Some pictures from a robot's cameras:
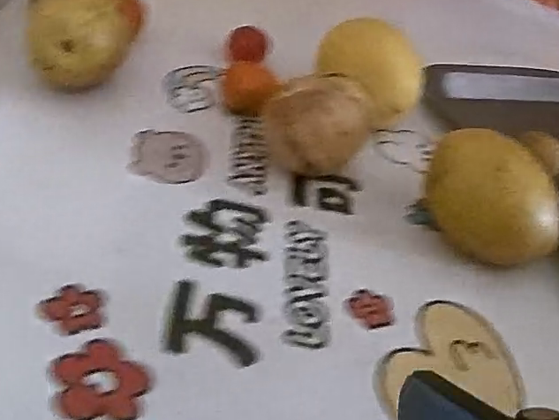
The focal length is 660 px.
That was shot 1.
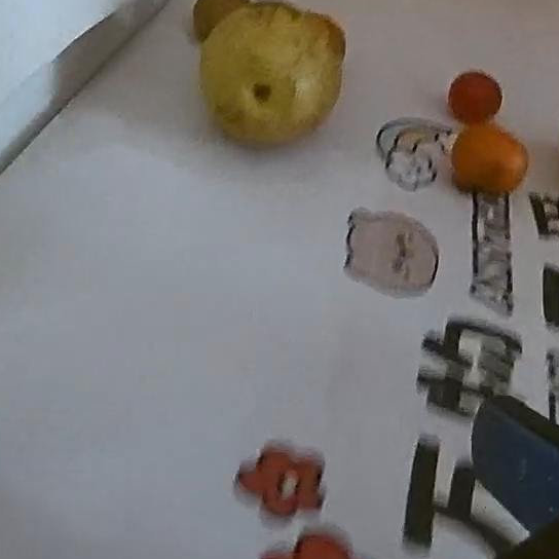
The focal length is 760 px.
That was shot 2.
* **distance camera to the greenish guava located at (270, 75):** 25.3 centimeters.
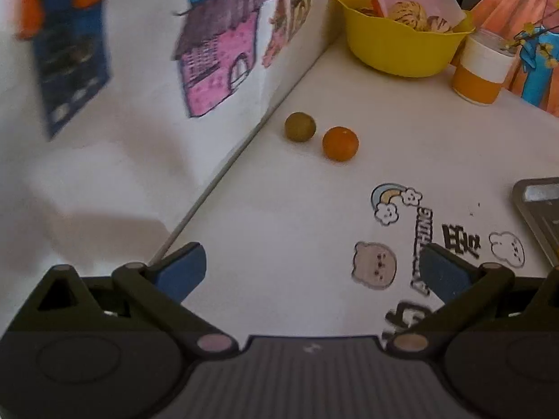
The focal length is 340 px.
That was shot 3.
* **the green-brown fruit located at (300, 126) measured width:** 3.0 centimeters.
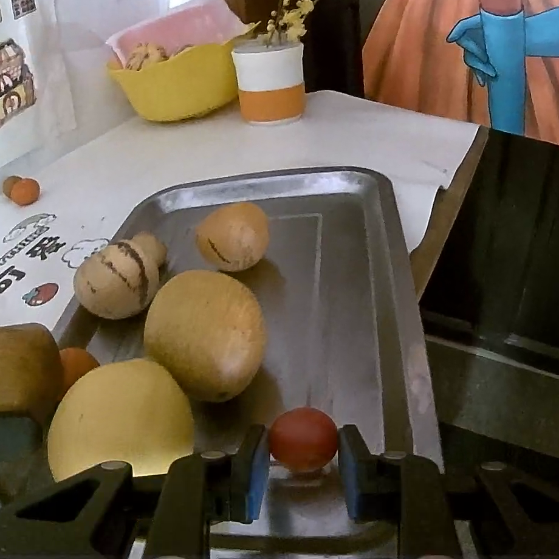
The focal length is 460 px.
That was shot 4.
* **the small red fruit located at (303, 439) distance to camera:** 13.6 centimeters.
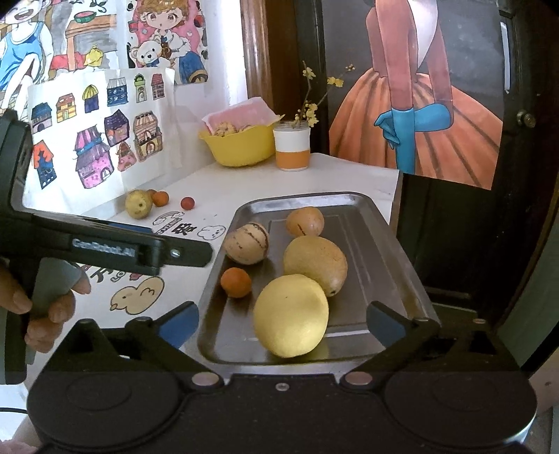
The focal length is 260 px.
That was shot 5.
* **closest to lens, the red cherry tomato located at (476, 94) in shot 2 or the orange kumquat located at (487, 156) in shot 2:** The orange kumquat.
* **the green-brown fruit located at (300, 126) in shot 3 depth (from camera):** 30.7 centimeters.
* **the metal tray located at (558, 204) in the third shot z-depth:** 31.3 centimeters.
